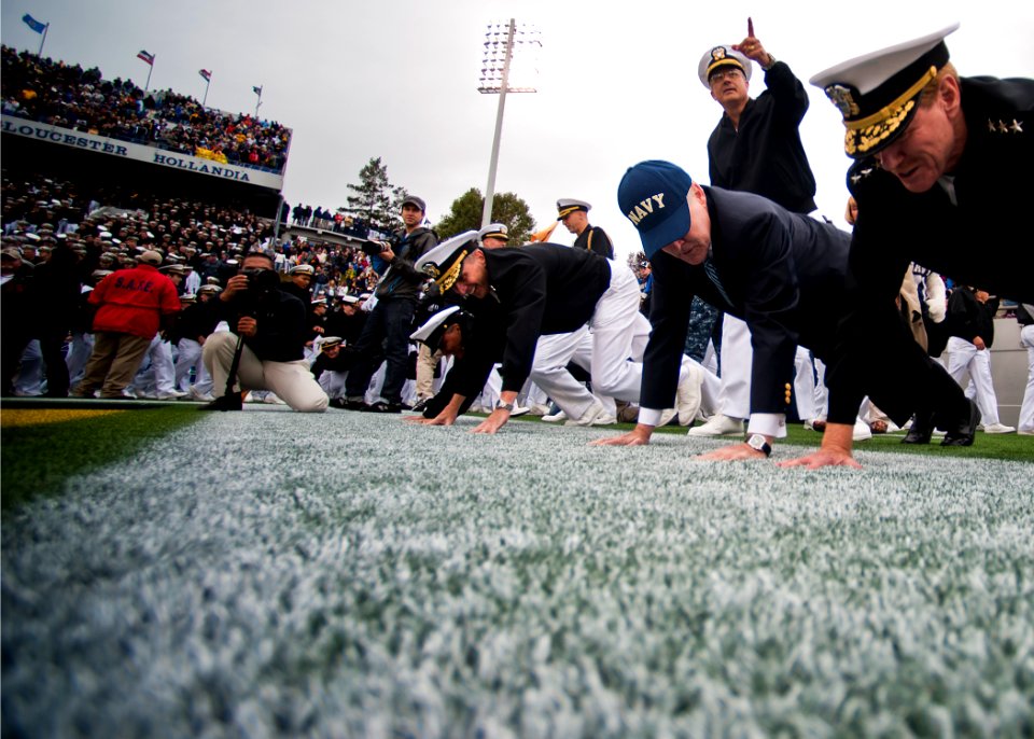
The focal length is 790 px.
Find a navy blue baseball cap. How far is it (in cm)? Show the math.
Location: (656, 203)
Edges: (650, 161), (662, 248)
Size in the image = √((662 - 650)² + (248 - 161)²) = 88 px
Real size ≈ 24.6 cm
Depth = focal length · real size / size in the image = 790 · 24.6 / 88 = 220.8 cm
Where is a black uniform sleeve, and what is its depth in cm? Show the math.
Location: (771, 317)
Edges: (771, 218), (771, 412)
Size in the image = 412 - 218 = 194 px
Real size ≈ 53.8 cm
Depth = focal length · real size / size in the image = 790 · 53.8 / 194 = 219.1 cm
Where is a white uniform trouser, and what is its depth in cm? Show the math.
Location: (603, 350)
Edges: (561, 408), (638, 282)
Size in the image = √((638 - 561)² + (408 - 282)²) = 148 px
Real size ≈ 72.3 cm
Depth = focal length · real size / size in the image = 790 · 72.3 / 148 = 385.9 cm
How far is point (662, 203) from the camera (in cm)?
217.5
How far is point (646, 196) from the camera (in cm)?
219.6
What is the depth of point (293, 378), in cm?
402.2
